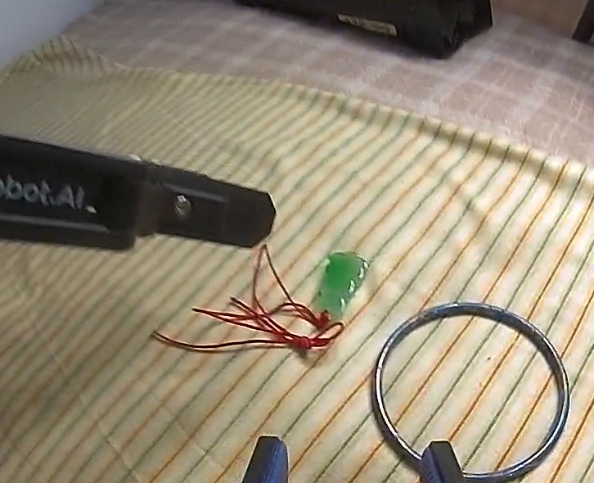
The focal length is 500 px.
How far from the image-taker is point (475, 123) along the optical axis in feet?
0.83

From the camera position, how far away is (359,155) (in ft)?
0.81

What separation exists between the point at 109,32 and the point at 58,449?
40.4 cm

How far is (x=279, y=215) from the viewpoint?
232mm

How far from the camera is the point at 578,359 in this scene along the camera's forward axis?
6.28 inches

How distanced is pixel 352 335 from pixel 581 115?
19.3cm

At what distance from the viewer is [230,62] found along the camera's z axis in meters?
0.34

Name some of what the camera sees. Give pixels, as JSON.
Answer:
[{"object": "thin dark bangle", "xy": [470, 393]}]

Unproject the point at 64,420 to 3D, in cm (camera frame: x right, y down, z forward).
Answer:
(-9.9, 7.0, 18.5)

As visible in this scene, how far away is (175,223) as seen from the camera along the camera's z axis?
133mm

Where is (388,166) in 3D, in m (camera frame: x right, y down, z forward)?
(0.043, -0.037, 0.240)

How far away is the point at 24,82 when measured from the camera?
40.8cm

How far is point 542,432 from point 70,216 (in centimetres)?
15.3

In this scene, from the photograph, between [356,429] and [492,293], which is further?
[492,293]

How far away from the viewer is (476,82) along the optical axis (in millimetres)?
282

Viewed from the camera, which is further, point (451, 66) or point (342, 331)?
point (451, 66)

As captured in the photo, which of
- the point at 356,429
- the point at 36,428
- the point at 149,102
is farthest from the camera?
the point at 149,102

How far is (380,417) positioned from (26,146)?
13.5 cm
